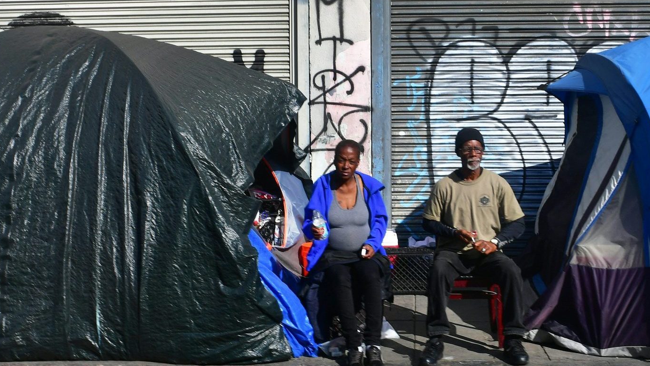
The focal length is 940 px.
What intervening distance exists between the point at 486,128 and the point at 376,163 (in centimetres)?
105

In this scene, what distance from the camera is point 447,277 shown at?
19.9 ft

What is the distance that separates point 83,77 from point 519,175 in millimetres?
4092

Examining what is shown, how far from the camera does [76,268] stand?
582 centimetres

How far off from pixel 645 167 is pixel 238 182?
2.55 m

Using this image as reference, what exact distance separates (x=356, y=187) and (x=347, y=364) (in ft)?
4.14

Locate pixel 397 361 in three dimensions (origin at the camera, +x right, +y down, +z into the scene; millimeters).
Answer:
(448, 1094, 5825)

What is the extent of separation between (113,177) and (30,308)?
3.08 feet

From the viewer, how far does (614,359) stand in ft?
18.7

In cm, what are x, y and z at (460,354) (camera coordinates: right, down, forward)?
(85, 107, 590)

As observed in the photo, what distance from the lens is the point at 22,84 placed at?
246 inches

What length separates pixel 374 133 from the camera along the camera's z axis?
8419mm

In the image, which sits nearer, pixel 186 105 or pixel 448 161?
pixel 186 105

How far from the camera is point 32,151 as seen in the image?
6013mm

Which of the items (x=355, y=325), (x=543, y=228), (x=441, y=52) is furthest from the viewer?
(x=441, y=52)

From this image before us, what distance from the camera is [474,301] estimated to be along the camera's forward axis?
7.51 meters

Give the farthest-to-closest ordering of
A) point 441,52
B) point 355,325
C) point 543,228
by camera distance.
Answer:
point 441,52
point 543,228
point 355,325

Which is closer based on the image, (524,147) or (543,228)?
(543,228)

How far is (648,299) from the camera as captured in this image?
18.7 ft

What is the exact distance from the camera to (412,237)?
8.53m

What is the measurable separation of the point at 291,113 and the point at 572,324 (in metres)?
2.37

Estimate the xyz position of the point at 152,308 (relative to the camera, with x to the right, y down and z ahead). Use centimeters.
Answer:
(-104, 75, 576)

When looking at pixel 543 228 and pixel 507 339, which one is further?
pixel 543 228
